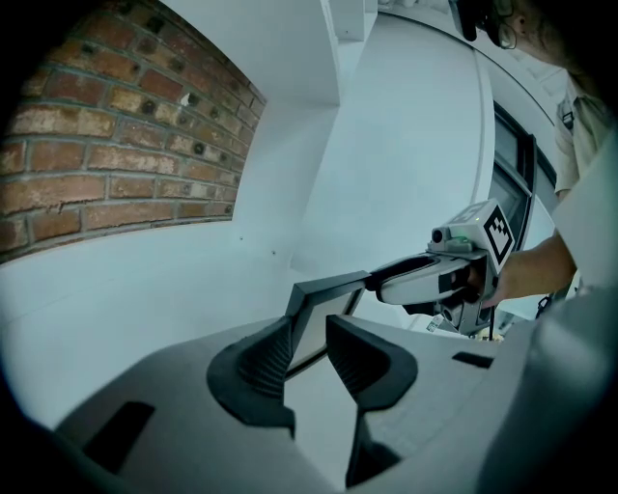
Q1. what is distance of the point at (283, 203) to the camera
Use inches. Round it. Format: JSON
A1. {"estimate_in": 16}

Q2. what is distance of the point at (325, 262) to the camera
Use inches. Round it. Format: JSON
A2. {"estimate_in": 17}

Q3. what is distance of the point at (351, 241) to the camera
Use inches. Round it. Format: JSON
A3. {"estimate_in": 16}

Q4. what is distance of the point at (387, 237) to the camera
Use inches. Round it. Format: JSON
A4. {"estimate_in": 15}

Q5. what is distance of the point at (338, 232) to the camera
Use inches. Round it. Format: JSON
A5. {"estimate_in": 16}

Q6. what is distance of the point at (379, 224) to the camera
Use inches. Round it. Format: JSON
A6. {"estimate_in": 15}

